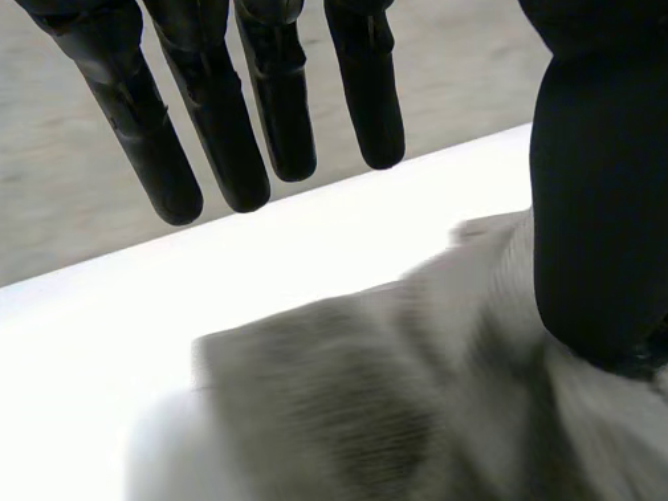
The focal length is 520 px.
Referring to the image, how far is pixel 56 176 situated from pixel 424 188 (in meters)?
0.384

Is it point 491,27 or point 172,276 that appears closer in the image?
point 172,276

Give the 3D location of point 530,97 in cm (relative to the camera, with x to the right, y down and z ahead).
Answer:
(29.2, -22.7, 76.6)

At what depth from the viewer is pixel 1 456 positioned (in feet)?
0.920

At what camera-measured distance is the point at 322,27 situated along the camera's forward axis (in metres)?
0.626

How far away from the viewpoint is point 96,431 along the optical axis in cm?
28.3

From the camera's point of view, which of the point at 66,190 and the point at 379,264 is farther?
the point at 66,190

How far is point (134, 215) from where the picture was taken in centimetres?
58.6

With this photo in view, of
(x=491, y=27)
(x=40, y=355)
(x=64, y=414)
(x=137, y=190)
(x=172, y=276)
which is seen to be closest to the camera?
(x=64, y=414)

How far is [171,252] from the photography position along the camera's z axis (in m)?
0.536

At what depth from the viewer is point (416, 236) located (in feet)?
1.454

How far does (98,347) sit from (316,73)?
411mm

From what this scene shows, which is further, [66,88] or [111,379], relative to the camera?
[66,88]

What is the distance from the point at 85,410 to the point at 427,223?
0.305m

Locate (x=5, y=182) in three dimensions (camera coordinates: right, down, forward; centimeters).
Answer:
(-32.4, -6.7, 53.3)

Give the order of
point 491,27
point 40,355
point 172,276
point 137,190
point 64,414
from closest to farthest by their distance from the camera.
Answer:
point 64,414 < point 40,355 < point 172,276 < point 137,190 < point 491,27

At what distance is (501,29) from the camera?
723 mm

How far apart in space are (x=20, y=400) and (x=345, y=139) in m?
0.459

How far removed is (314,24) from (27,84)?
310mm

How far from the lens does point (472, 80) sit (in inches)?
28.37

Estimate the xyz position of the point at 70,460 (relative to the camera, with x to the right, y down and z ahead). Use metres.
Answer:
(-0.134, 0.107, 0.266)

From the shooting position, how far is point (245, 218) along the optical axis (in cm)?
59.9

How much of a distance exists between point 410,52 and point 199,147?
29.7cm
